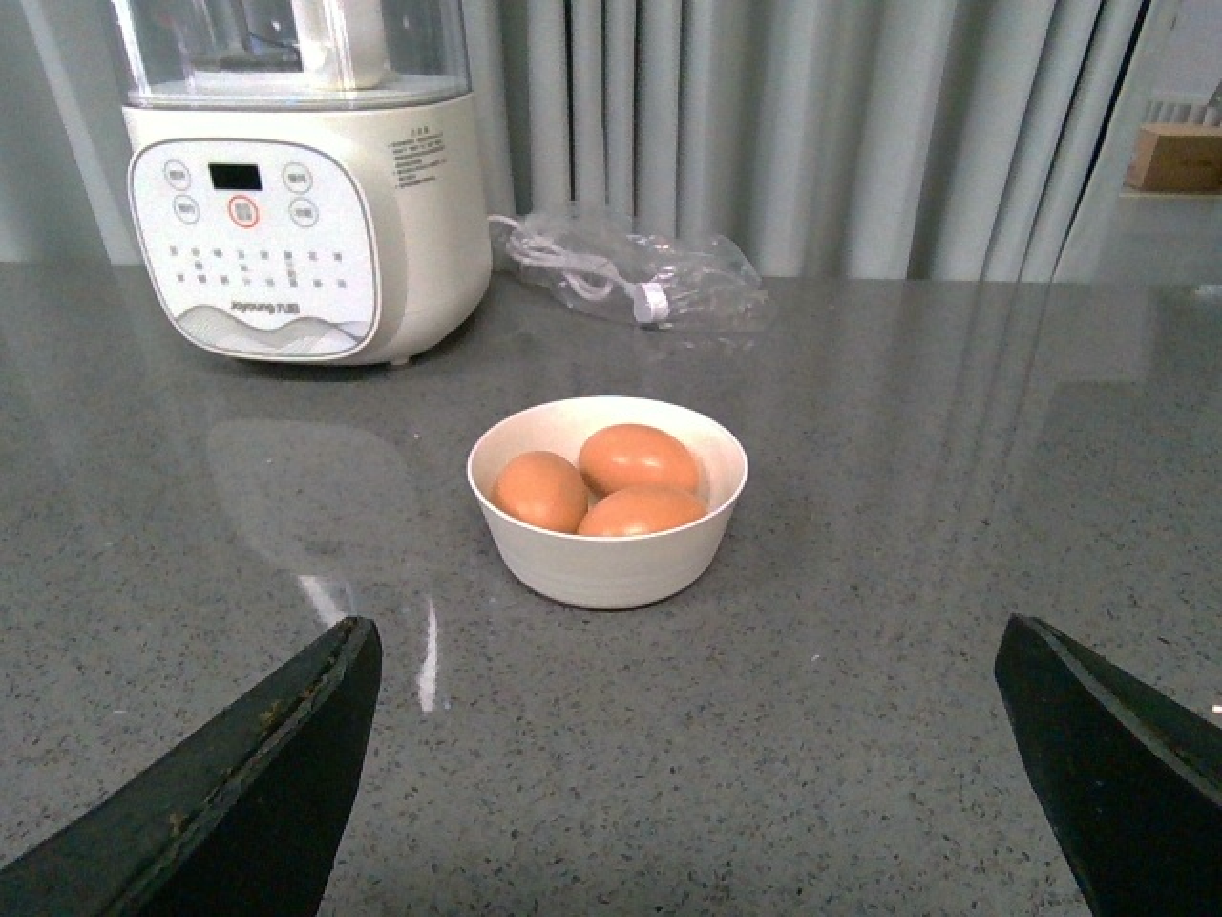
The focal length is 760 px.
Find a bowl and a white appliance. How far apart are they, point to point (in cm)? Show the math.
Bowl: at (583, 572), depth ~ 29.2 cm
White appliance: at (308, 191), depth ~ 42.8 cm
Difference across the image ~ 25.4 cm
Depth difference = 42.8 - 29.2 = 13.6 cm
Straight-line distance = sqrt(difference across the image**2 + depth difference**2) = sqrt(25.4**2 + 13.6**2) = 28.8 cm
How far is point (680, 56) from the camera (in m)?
0.628
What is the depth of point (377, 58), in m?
0.440
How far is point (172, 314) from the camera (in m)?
0.478
